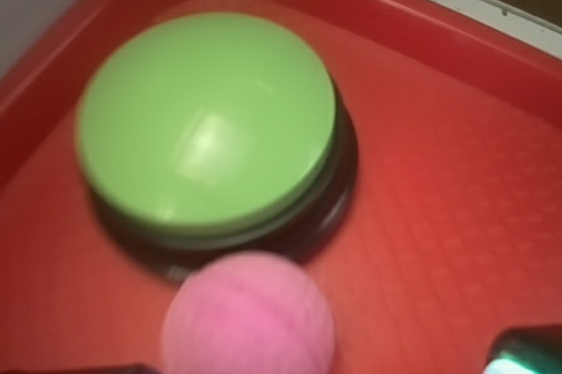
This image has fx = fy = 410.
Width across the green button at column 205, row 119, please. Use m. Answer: My estimate is 0.07 metres.
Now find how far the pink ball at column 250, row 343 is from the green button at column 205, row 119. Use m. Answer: 0.06 metres or so.
